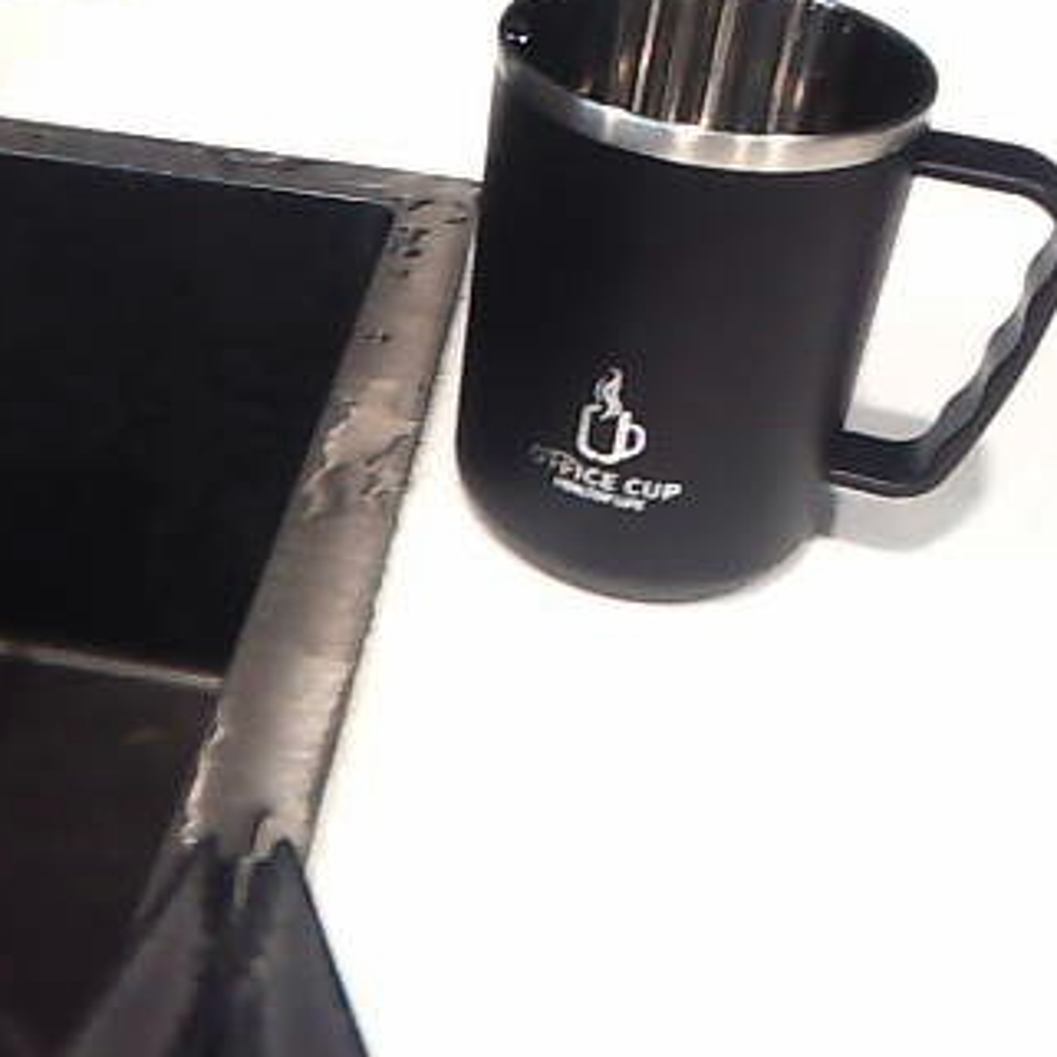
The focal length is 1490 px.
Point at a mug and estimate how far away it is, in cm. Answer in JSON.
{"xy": [706, 149], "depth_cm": 25.6}
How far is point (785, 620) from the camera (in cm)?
31.4
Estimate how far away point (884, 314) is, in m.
0.424
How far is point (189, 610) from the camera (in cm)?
53.3
